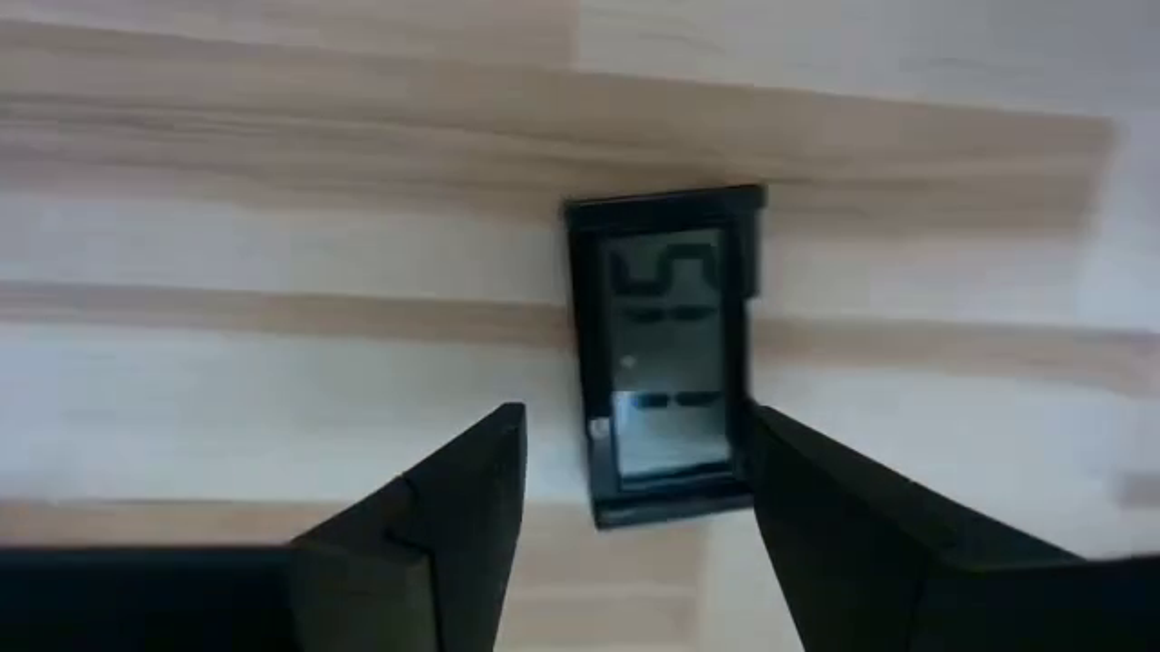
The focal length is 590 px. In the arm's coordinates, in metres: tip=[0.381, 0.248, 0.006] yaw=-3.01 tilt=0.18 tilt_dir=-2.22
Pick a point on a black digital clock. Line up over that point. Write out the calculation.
Black digital clock: pixel (662, 247)
Spot straight below the gripper: (630, 415)
Offset right in the image ≈ 0.005 m
Offset up in the image ≈ 0.034 m
Image right, in the arm's axes = (cos(yaw), sin(yaw)) = (cos(-3.01), sin(-3.01)) = (-0.991, -0.131)
Image up, in the arm's axes = (-sin(yaw), cos(yaw)) = (0.131, -0.991)
Move = offset right * image right + offset up * image up = 0.005 * (-0.991, -0.131) + 0.034 * (0.131, -0.991) = (-0.001, -0.034) m
Goal = tip + move = (0.381, 0.248) + (-0.001, -0.034) = (0.380, 0.214) m
Distance to move = sqrt((-0.001)^2 + (-0.034)^2) = 0.034 m
Already lined up (within 0.02 m)? 0.034 >= 0.02, so no
